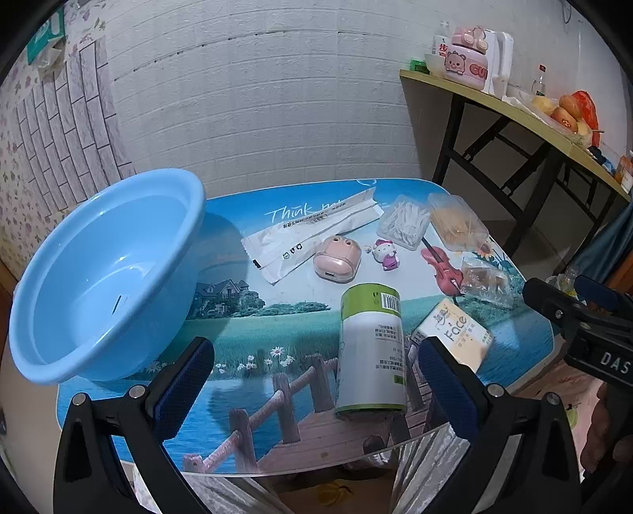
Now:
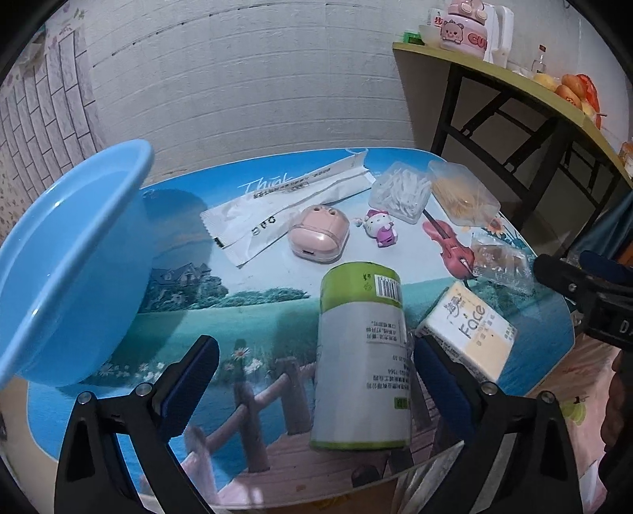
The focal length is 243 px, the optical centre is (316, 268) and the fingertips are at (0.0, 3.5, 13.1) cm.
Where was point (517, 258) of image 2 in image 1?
[499, 278]
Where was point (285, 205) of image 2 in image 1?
[309, 234]
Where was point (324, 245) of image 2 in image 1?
[342, 269]
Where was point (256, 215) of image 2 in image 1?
[286, 242]
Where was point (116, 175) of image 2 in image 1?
[157, 198]
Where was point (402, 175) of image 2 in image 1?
[405, 207]
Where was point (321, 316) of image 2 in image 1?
[342, 323]
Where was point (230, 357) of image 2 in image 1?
[269, 354]
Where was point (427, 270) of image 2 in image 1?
[422, 288]
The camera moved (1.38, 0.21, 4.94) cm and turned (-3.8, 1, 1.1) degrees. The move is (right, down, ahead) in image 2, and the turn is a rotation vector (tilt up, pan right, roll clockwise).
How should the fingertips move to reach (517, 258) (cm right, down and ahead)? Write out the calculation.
Same point in image 1: (499, 278)
Lens distortion: too large to triangulate
Estimated depth ≈ 16.4 cm
Right of the camera ≈ 18.2 cm
Down from the camera ≈ -0.9 cm
From the fingertips = (right, down, depth) - fingertips = (18.2, -0.9, 16.4) - (0.0, 3.5, 13.1) = (18.2, -4.4, 3.3) cm
Between the fingers? no
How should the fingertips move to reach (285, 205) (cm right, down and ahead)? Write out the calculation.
Same point in image 1: (309, 234)
Lens distortion: small
With the camera's turn undone = (309, 234) rotated by (3.8, -1, -1.1) degrees = (304, 218)
Parallax in x = 304 - 285 = 19 px
Pixels from centre = 304 - 316 = -12 px
Depth = (focal length · move right - pixels from centre · move ahead) / parallax = (243 · 1.38 - (-12) · 4.94) / 19 = (335.34 - (-59.28)) / 19 = 394.62 / 19 = 20.8 cm
Right of the camera = (x - centre x) · depth / focal length = (285 - 316) · 20.8 / 243 = -2.7 cm
Down from the camera = (y - centre y) · depth / focal length = (205 - 268) · 20.8 / 243 = -5.4 cm
From the fingertips = (right, down, depth) - fingertips = (-2.7, -5.4, 20.8) - (0.0, 3.5, 13.1) = (-2.7, -8.9, 7.7) cm
Between the fingers? no
